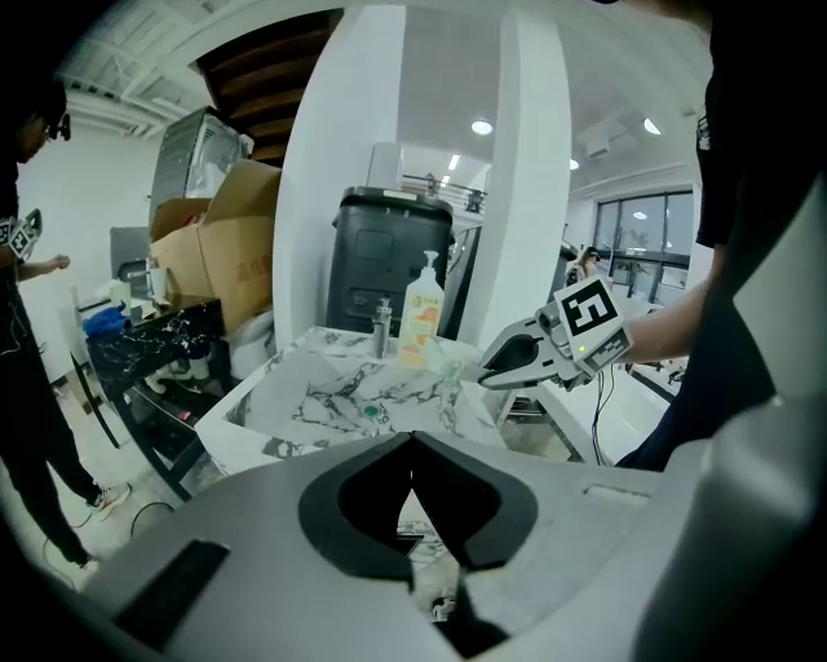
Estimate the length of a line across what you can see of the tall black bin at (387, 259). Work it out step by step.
Physical span ≈ 52.6 cm
Edge pixels: (333, 255), (446, 269)
Apparent span = √((446 - 333)² + (269 - 255)²) = 114 px
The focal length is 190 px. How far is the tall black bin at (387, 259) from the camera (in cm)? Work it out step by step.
Depth = focal length × physical span / apparent span = 190 × 52.6 / 114 = 87.7 cm
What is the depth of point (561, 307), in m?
0.194
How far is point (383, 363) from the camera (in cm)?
52.6
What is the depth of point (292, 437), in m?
0.372
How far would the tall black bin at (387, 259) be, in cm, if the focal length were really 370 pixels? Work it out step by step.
Depth = focal length × physical span / apparent span = 370 × 52.6 / 114 = 170.7 cm
